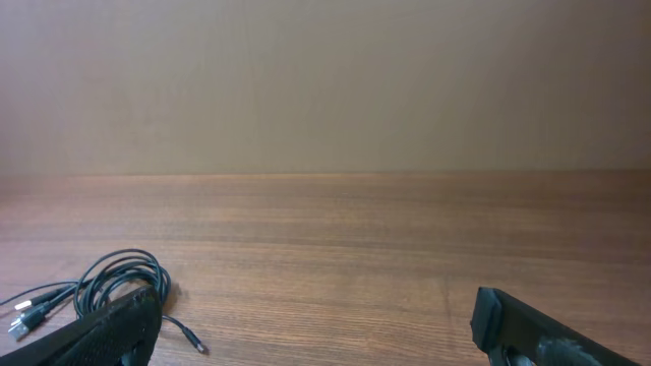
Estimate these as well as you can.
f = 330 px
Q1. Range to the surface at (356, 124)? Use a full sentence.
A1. From the viewpoint of this photo, the surface at (356, 124) is 0.586m away.

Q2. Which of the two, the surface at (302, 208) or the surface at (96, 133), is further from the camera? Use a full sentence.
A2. Of the two, the surface at (302, 208) and the surface at (96, 133), the farther is the surface at (96, 133).

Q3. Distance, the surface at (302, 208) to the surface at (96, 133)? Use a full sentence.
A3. The actual distance between the surface at (302, 208) and the surface at (96, 133) is close to 0.488m.

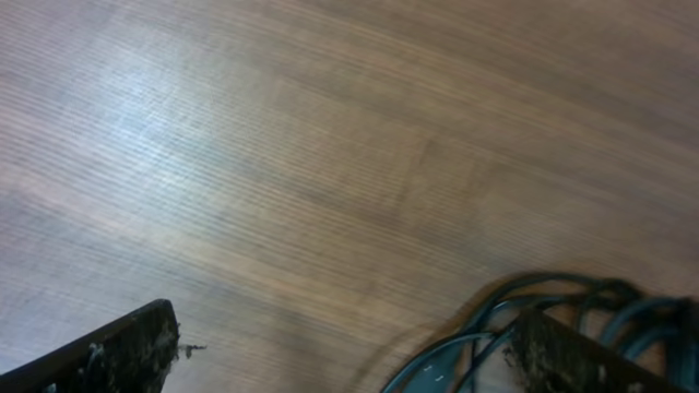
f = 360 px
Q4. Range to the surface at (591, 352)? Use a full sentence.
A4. From the viewpoint of this photo, the surface at (591, 352) is 0.068m away.

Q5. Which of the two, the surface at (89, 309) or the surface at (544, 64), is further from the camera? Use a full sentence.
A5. Of the two, the surface at (89, 309) and the surface at (544, 64), the farther is the surface at (544, 64).

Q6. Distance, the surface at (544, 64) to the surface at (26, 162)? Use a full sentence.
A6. The actual distance between the surface at (544, 64) and the surface at (26, 162) is close to 0.258m.

